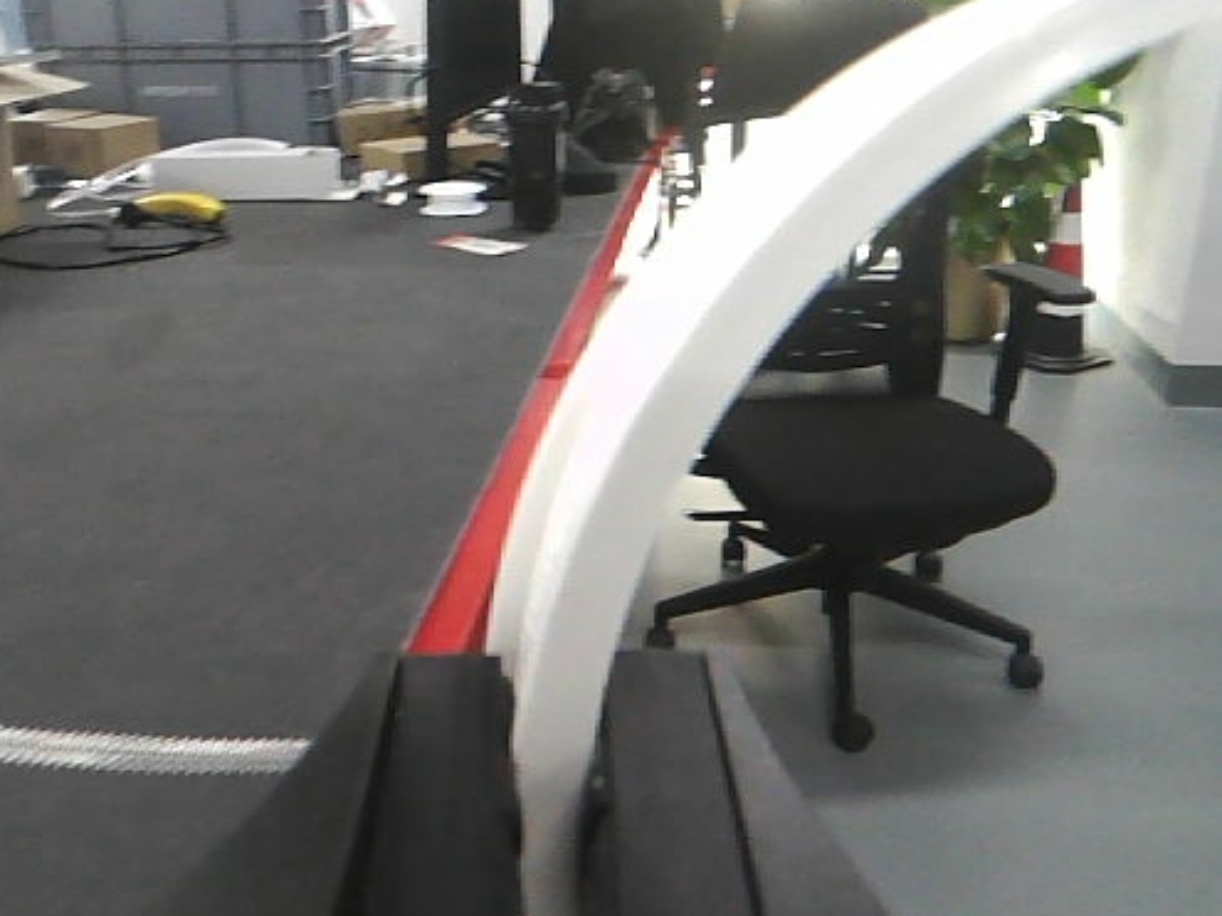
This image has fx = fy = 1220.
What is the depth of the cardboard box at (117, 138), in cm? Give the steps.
Actual span ≈ 22.2 cm
Edges: (48, 154), (159, 129)
Span in the image = √((159 - 48)² + (154 - 129)²) = 114 px
Depth = focal length × actual span / span in the image = 1220 × 22.2 / 114 = 237.6 cm
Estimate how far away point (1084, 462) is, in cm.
299.7
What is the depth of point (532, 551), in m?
0.124
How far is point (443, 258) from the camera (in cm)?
173.6
